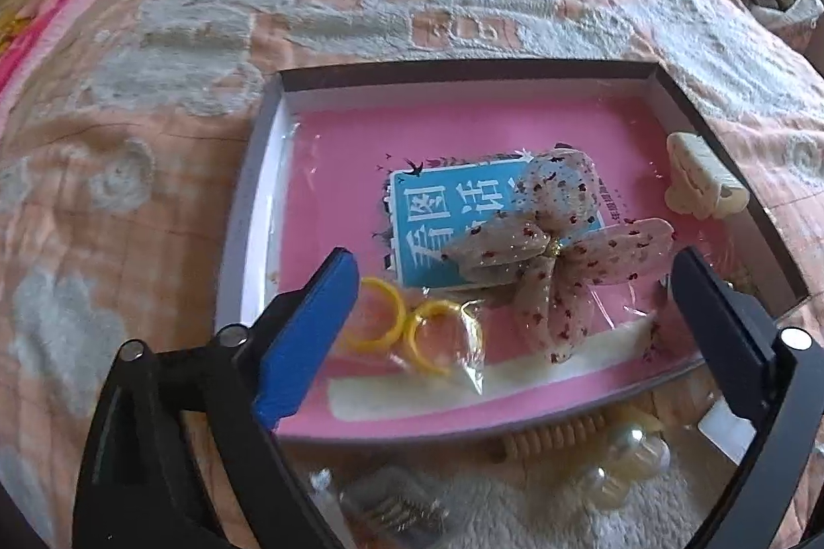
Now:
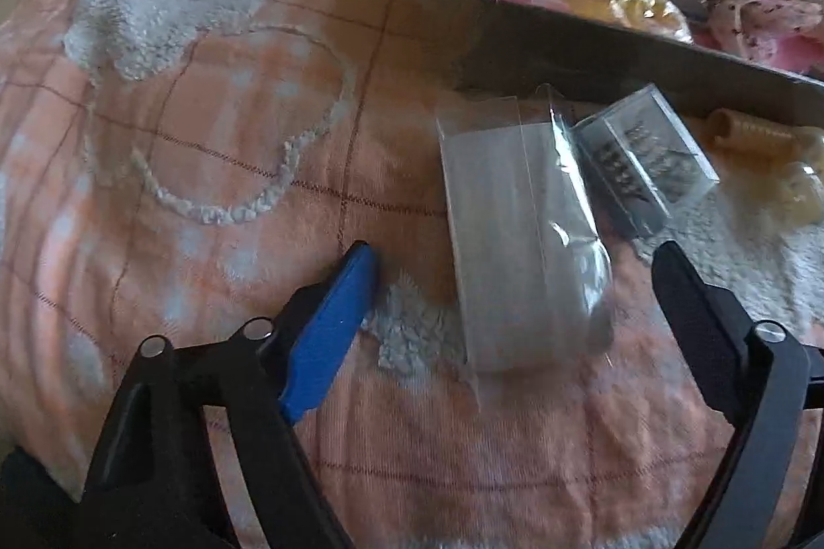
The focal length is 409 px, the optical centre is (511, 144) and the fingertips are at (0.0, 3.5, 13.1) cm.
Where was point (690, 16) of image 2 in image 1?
[498, 289]
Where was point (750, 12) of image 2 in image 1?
[574, 261]
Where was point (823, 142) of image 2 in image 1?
[626, 437]
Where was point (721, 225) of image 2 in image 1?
[508, 520]
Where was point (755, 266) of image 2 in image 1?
out of view
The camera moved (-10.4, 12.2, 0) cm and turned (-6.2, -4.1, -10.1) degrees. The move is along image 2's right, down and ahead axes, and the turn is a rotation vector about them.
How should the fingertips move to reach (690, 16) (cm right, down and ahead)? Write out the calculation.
Match in image 1: (498, 289)
Lens distortion: too large to triangulate
Estimated depth ≈ 20.3 cm
Right of the camera ≈ 9.9 cm
Down from the camera ≈ -7.0 cm
Offset = (right, down, depth) - fingertips = (9.9, -7.0, 20.3) - (0.0, 3.5, 13.1) = (9.9, -10.5, 7.2) cm
Is that point where the fingertips would close? no
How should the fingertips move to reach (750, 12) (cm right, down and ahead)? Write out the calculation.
Match in image 1: (574, 261)
Lens distortion: too large to triangulate
Estimated depth ≈ 19.8 cm
Right of the camera ≈ 13.7 cm
Down from the camera ≈ -7.6 cm
Offset = (right, down, depth) - fingertips = (13.7, -7.6, 19.8) - (0.0, 3.5, 13.1) = (13.7, -11.1, 6.7) cm
Is that point where the fingertips would close? no
